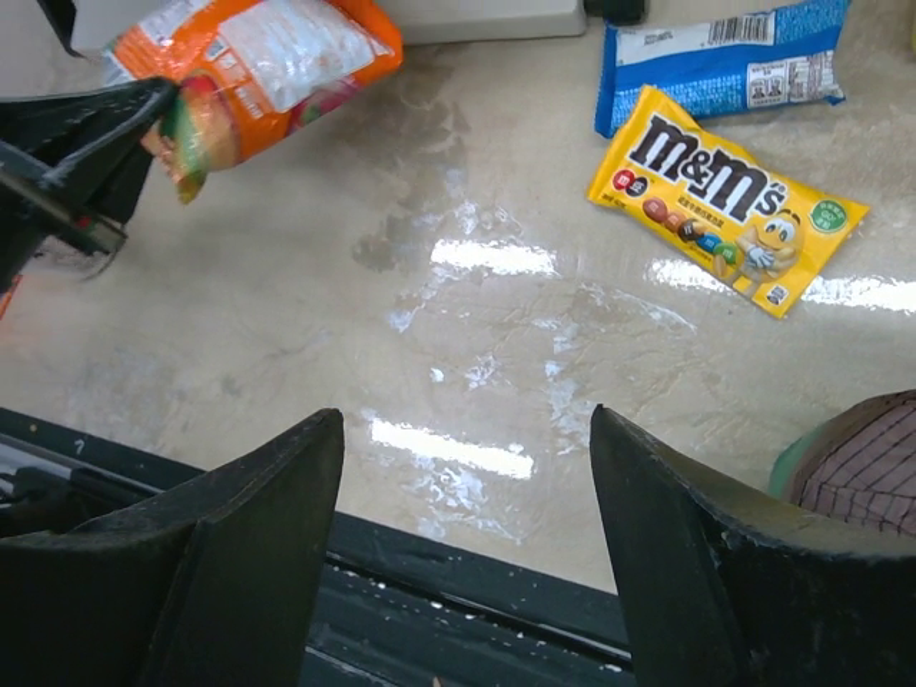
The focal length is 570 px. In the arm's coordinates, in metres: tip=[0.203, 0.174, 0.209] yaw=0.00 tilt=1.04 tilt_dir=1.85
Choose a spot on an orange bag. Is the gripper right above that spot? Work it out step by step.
Orange bag: at (244, 57)
Going straight down, the gripper lands at: (609, 413)
Error right in the image ~ -0.155 m
Error up in the image ~ 0.182 m
Image right, in the arm's axes = (cos(yaw), sin(yaw)) = (cos(0.00), sin(0.00)) = (1.000, 0.000)
Image up, in the arm's axes = (-sin(yaw), cos(yaw)) = (0.000, 1.000)
Move = error right * image right + error up * image up = -0.155 * (1.000, 0.000) + 0.182 * (0.000, 1.000) = (-0.155, 0.182) m
Target = tip + move = (0.203, 0.174) + (-0.155, 0.182) = (0.048, 0.356) m
Distance to move = sqrt((-0.155)**2 + 0.182**2) = 0.239 m
Lined up (within 0.02 m)? 0.239 >= 0.02, so no
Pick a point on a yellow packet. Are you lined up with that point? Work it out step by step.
Yellow packet: at (754, 228)
Going straight down, the gripper lands at: (609, 413)
Error right in the image ~ 0.079 m
Error up in the image ~ 0.093 m
Image right, in the arm's axes = (cos(yaw), sin(yaw)) = (cos(0.00), sin(0.00)) = (1.000, 0.000)
Image up, in the arm's axes = (-sin(yaw), cos(yaw)) = (0.000, 1.000)
Move = error right * image right + error up * image up = 0.079 * (1.000, 0.000) + 0.093 * (0.000, 1.000) = (0.079, 0.093) m
Target = tip + move = (0.203, 0.174) + (0.079, 0.093) = (0.282, 0.267) m
Distance to move = sqrt(0.079**2 + 0.093**2) = 0.122 m
Lined up (within 0.02 m)? 0.122 >= 0.02, so no
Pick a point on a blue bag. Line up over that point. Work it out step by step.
Blue bag: at (754, 60)
Going straight down, the gripper lands at: (609, 413)
Error right in the image ~ 0.083 m
Error up in the image ~ 0.172 m
Image right, in the arm's axes = (cos(yaw), sin(yaw)) = (cos(0.00), sin(0.00)) = (1.000, 0.000)
Image up, in the arm's axes = (-sin(yaw), cos(yaw)) = (0.000, 1.000)
Move = error right * image right + error up * image up = 0.083 * (1.000, 0.000) + 0.172 * (0.000, 1.000) = (0.083, 0.172) m
Target = tip + move = (0.203, 0.174) + (0.083, 0.172) = (0.286, 0.346) m
Distance to move = sqrt(0.083**2 + 0.172**2) = 0.191 m
Lined up before moving (within 0.02 m)? 0.191 >= 0.02, so no
